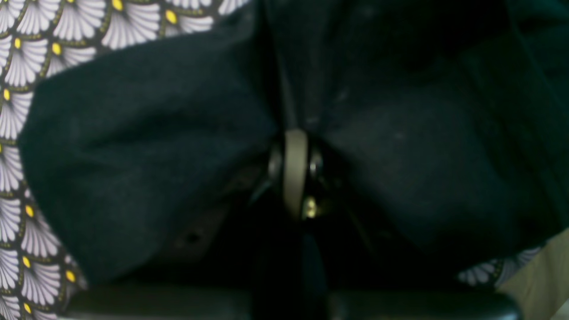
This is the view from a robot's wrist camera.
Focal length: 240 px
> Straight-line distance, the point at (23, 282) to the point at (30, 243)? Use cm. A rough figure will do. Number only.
2
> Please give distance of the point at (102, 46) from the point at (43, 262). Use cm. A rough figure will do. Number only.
11
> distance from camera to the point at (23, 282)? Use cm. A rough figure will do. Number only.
11
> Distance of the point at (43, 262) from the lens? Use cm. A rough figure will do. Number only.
11
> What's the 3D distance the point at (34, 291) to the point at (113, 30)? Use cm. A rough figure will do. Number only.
13
